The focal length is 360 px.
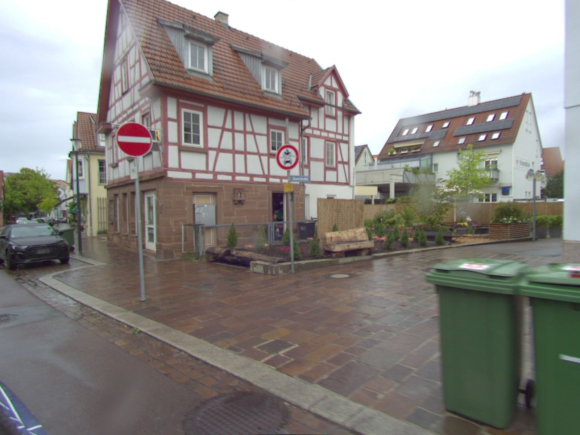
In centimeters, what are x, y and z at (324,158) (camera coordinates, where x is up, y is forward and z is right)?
(127, 803, 77)

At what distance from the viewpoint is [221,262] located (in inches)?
439

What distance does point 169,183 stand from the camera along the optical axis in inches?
474

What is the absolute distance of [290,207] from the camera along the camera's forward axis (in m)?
15.7

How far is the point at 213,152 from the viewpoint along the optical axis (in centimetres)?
1314

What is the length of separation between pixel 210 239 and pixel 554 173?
79.9 meters

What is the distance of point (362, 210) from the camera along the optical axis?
56.5ft

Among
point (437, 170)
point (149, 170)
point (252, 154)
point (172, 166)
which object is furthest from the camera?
point (437, 170)

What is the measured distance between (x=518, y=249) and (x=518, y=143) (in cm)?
3286

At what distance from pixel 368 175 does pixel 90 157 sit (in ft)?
91.7

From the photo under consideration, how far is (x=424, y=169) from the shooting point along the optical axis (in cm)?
4264

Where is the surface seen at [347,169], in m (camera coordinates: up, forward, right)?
(2.63, 20.35, 3.26)

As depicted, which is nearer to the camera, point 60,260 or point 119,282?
point 60,260

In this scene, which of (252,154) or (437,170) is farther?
(437,170)

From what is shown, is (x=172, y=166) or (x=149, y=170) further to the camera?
(x=149, y=170)

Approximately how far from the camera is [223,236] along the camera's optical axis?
1344cm

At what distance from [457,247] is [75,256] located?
49.0 ft

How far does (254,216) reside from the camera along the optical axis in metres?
14.4

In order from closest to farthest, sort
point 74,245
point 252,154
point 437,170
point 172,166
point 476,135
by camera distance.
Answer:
point 172,166, point 252,154, point 74,245, point 476,135, point 437,170

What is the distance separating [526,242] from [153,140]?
15.4m

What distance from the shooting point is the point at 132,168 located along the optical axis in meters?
14.6

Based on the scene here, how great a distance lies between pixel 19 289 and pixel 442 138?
147 ft

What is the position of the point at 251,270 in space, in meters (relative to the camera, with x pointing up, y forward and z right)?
(-1.35, 9.49, -1.02)
